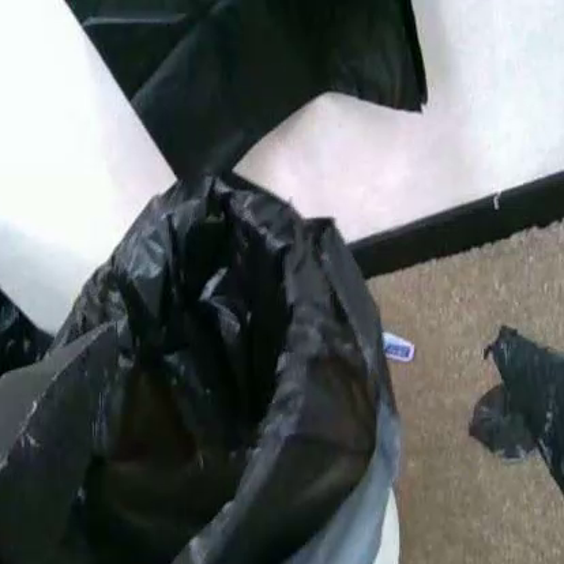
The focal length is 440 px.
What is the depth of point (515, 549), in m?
0.389
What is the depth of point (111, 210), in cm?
62.8
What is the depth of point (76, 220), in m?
0.651
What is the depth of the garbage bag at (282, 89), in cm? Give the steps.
Physical span ≈ 28.1 cm
Opposite edges: (123, 89), (425, 89)
Apparent span = 425 − 123 = 302 px
Distance = focal length × physical span ÷ apparent span = 440 × 28.1 ÷ 302 = 40.9 cm
